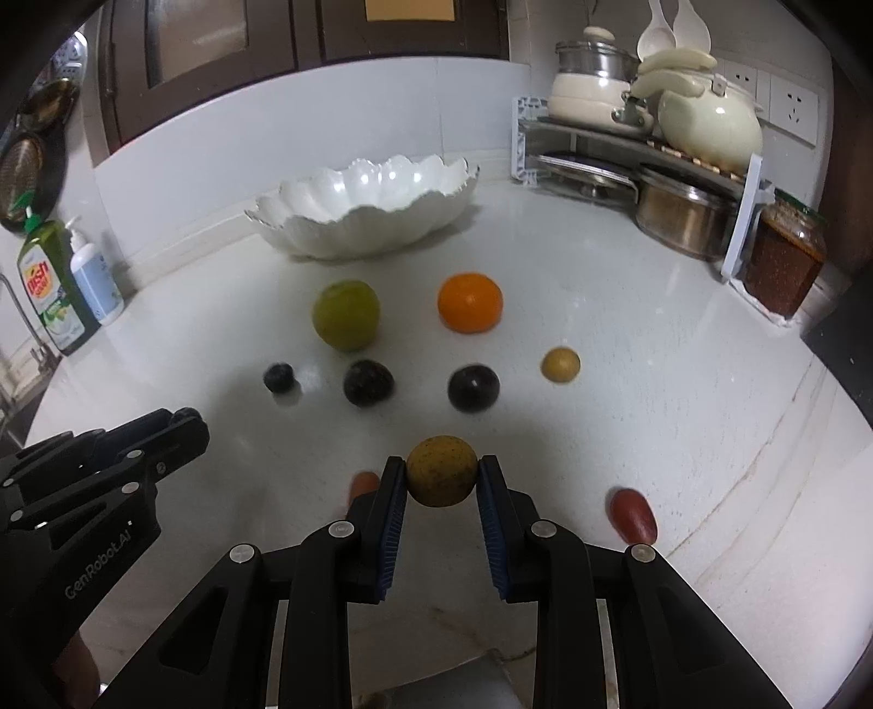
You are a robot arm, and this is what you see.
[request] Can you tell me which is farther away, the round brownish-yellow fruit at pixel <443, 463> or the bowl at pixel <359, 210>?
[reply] the bowl
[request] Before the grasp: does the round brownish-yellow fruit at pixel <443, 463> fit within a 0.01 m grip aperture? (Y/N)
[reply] N
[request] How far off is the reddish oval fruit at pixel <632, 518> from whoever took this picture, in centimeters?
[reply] approximately 12.6 cm
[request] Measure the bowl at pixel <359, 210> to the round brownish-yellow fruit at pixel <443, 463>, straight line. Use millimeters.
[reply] approximately 229 mm
